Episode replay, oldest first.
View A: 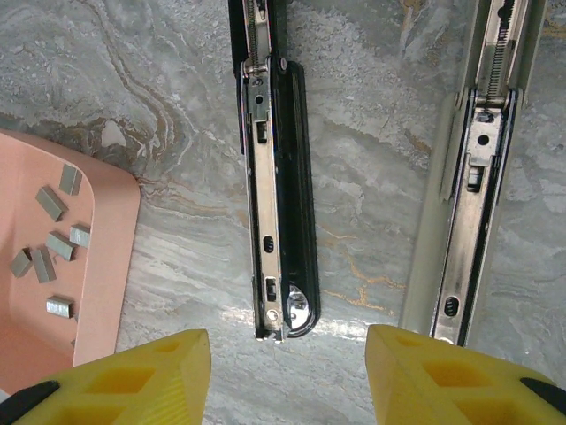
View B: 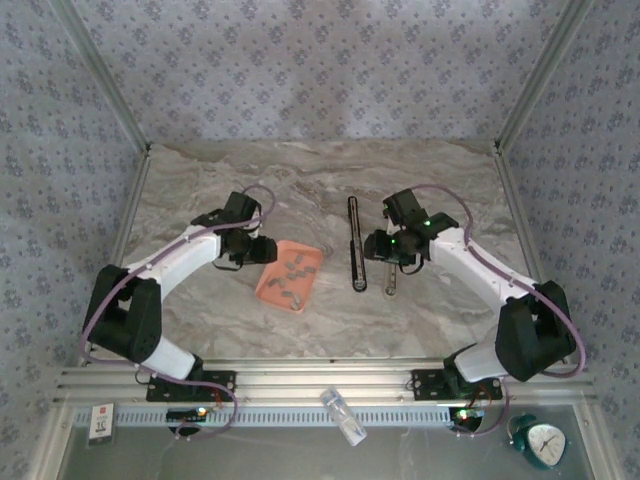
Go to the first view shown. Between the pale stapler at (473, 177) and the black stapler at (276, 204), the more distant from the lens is the black stapler.
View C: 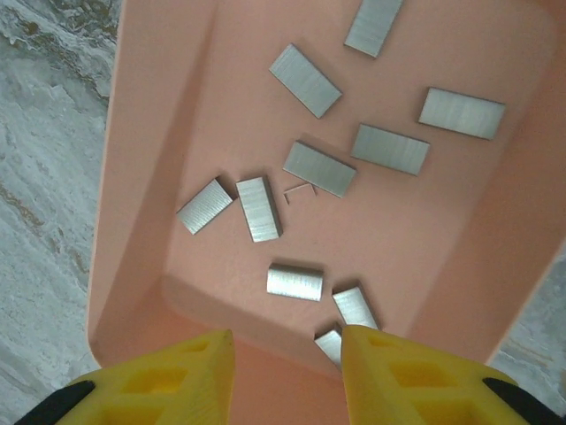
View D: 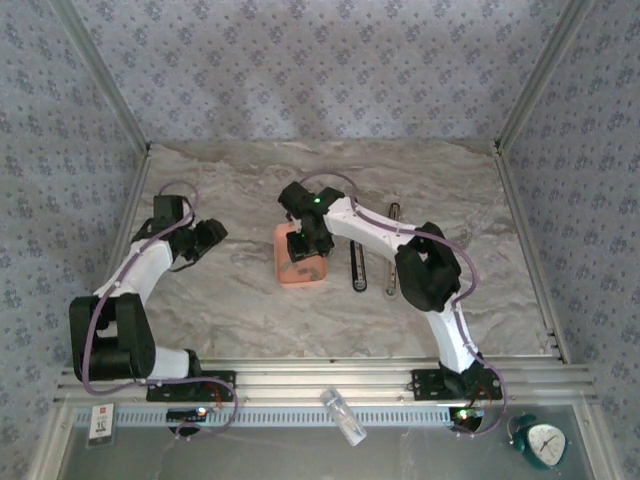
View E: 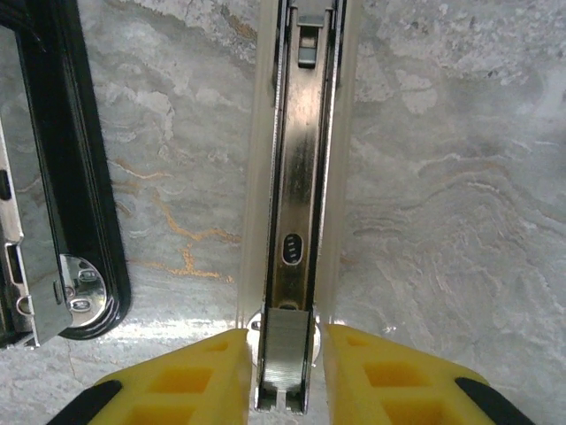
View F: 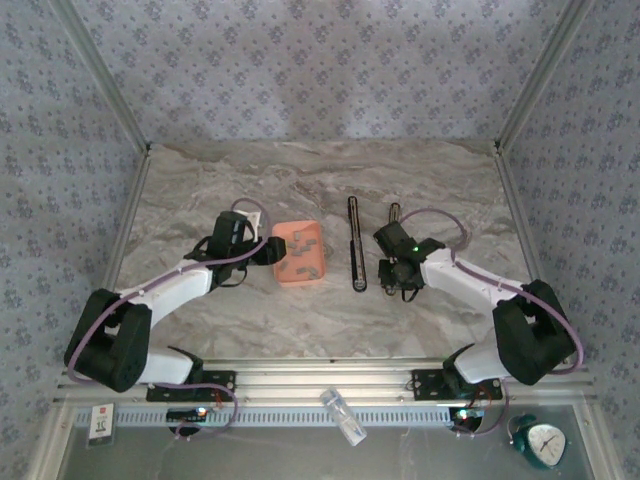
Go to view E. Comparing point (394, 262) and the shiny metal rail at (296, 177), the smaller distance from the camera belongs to the shiny metal rail at (296, 177).
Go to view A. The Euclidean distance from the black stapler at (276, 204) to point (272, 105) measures 4.6 centimetres.
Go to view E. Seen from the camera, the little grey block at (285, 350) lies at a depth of 10.2 centimetres.
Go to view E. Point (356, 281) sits 13.0 centimetres from the camera.
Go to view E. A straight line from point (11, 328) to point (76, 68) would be 8.6 centimetres long.
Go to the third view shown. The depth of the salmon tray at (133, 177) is 12.7 centimetres.
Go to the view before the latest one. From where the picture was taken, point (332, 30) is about 9.2 centimetres away.
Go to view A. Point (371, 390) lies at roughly 9.0 centimetres from the camera.
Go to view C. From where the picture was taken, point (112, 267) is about 13.2 centimetres away.
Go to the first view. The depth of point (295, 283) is 19.2 centimetres.
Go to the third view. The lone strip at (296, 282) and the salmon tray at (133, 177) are 7.7 centimetres apart.
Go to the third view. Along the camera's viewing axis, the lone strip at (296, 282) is 14.9 centimetres out.
